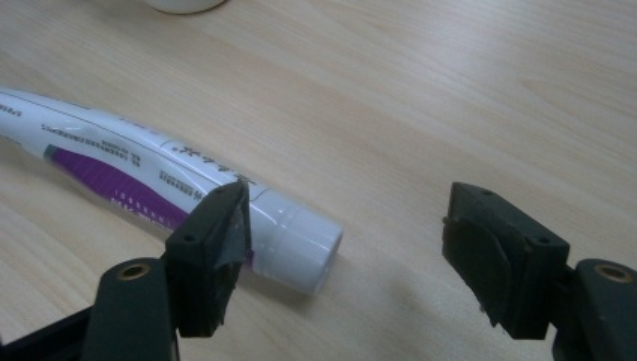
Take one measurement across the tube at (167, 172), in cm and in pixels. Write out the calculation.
True size ≈ 3.3 cm
Opposite edges: (145, 217), (182, 143)
Size in pixels = √((182 - 145)² + (217 - 143)²) = 83 px
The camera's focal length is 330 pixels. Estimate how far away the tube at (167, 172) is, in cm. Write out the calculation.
Depth = focal length × true size / size in pixels = 330 × 3.3 / 83 = 13.1 cm
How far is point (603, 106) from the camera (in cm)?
17.2
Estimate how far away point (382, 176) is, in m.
0.154
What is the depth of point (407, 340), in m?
0.120
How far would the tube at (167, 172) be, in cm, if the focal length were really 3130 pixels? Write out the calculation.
Depth = focal length × true size / size in pixels = 3130 × 3.3 / 83 = 124.4 cm
